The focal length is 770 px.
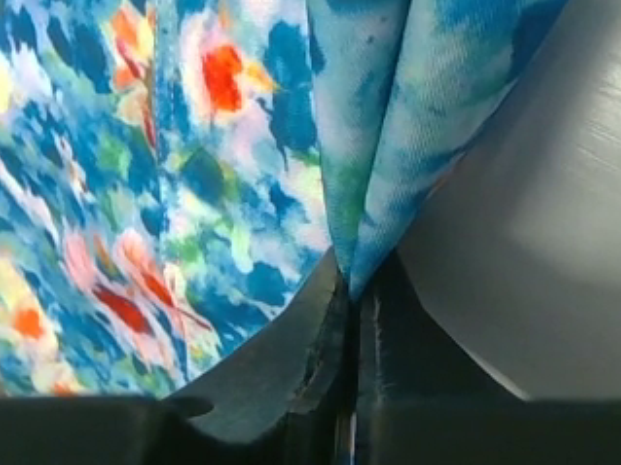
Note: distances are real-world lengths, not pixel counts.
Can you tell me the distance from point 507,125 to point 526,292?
2.7 centimetres

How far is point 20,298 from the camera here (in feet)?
1.052

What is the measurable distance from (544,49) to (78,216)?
0.580ft

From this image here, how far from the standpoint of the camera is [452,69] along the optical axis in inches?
3.68

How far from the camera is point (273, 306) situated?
16.5cm

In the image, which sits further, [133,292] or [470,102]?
[133,292]

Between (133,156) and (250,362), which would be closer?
(250,362)

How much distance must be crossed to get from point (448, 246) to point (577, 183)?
0.031 meters

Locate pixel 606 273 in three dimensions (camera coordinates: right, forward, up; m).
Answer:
(0.041, 0.103, -0.006)

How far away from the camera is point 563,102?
0.320 feet

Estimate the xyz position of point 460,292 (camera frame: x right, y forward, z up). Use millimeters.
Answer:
(25, 129, -10)

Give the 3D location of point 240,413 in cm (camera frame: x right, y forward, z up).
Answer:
(-0.6, 7.5, -1.7)

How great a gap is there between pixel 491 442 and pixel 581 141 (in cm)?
7.4

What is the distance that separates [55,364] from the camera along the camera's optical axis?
0.325 metres

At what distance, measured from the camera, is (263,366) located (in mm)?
90

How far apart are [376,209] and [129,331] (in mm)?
155

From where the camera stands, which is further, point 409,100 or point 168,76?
point 168,76

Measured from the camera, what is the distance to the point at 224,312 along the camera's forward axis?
17.9cm

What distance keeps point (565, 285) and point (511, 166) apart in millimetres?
19

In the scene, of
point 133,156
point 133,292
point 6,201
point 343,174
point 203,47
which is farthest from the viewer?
point 6,201

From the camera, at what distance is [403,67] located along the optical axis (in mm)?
98

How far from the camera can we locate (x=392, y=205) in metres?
0.110

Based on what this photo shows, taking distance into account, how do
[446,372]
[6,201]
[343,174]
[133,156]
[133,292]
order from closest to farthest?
[446,372] → [343,174] → [133,156] → [133,292] → [6,201]
